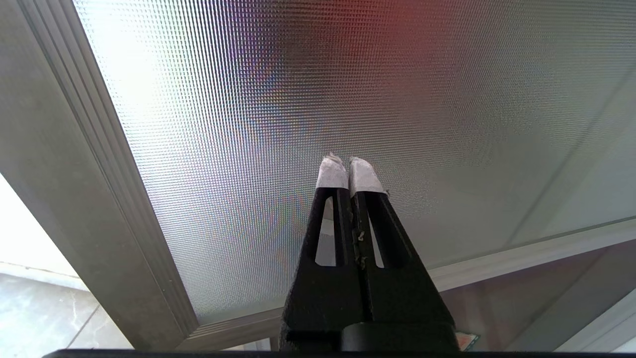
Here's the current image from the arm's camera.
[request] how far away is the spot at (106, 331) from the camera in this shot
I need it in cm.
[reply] 109.4 centimetres
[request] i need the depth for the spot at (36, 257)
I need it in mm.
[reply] 1121 millimetres
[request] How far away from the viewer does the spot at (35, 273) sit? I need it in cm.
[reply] 117.6 centimetres
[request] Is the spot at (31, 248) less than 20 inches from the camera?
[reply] No
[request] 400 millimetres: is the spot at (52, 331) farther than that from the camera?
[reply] Yes
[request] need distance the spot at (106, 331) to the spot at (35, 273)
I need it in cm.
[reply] 37.2 centimetres
